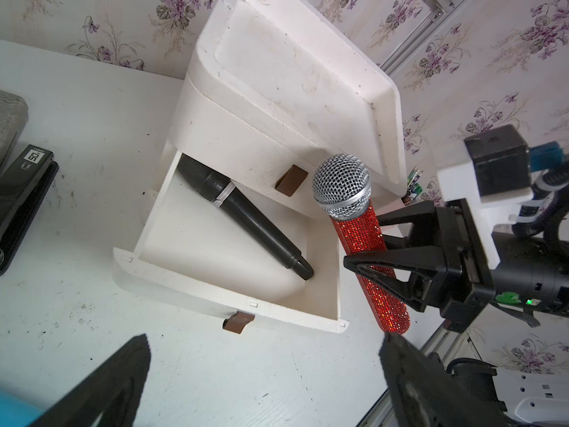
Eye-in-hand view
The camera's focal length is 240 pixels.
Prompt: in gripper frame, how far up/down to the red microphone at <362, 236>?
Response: 3.4 centimeters down

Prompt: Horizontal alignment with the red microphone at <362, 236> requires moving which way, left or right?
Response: right

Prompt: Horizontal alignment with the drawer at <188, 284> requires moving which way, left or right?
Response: left

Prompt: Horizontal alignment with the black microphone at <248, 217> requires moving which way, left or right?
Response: left

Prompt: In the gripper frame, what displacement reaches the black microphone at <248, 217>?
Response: 2.6 centimeters left / 6.7 centimeters down / 22.2 centimeters forward

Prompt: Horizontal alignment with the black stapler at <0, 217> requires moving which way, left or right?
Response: left

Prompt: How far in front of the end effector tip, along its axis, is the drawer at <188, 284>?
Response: approx. 9.2 centimeters

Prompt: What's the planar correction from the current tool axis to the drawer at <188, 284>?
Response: 6.7 centimeters left / 5.6 centimeters down

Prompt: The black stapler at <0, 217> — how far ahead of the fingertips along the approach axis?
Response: approx. 14.6 centimeters

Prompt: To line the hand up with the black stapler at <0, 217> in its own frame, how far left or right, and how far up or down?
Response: 26.4 centimeters left / 2.5 centimeters down

